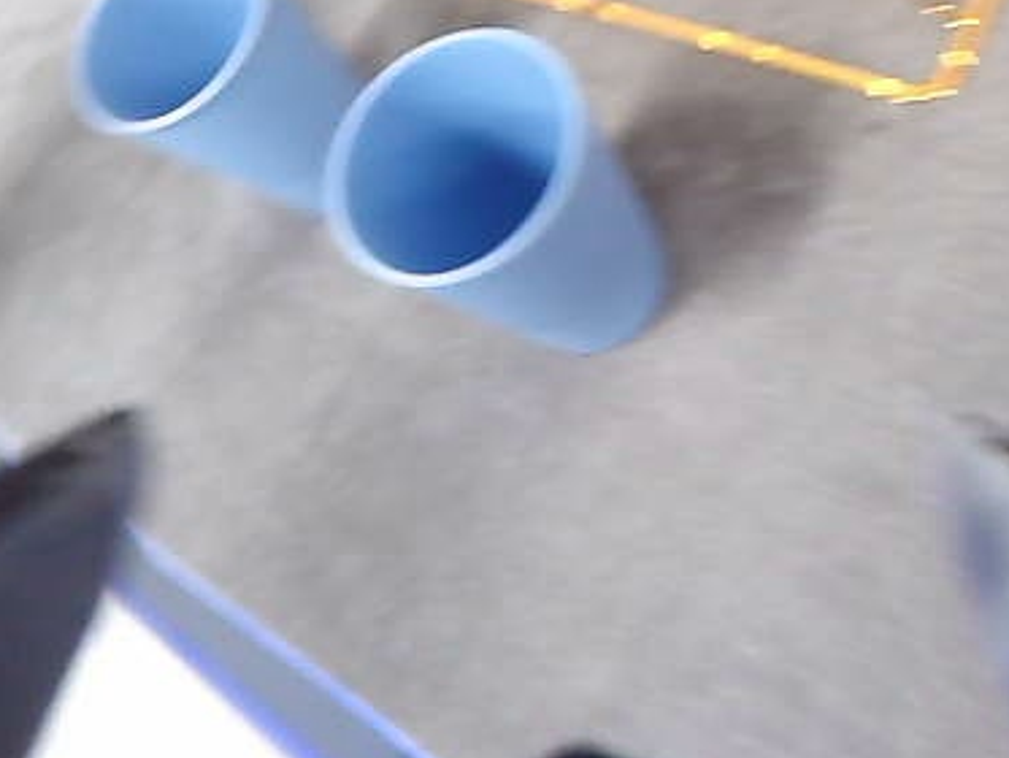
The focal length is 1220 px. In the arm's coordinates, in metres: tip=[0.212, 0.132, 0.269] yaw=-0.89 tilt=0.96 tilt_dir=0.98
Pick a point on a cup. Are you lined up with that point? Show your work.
Cup: at (477, 188)
Spot straight below the gripper: (914, 729)
Gap right in the image: about -0.117 m
Gap up in the image: about 0.170 m
Image right, in the arm's axes = (cos(yaw), sin(yaw)) = (cos(-0.89), sin(-0.89)) = (0.629, -0.777)
Image up, in the arm's axes = (-sin(yaw), cos(yaw)) = (0.777, 0.629)
Move = gap right * image right + gap up * image up = -0.117 * (0.629, -0.777) + 0.170 * (0.777, 0.629) = (0.058, 0.198) m
New position = tip + move = (0.212, 0.132) + (0.058, 0.198) = (0.270, 0.330) m
Length of the move = sqrt(0.058^2 + 0.198^2) = 0.206 m
Lined up (within 0.02 m)? 0.206 >= 0.02, so no
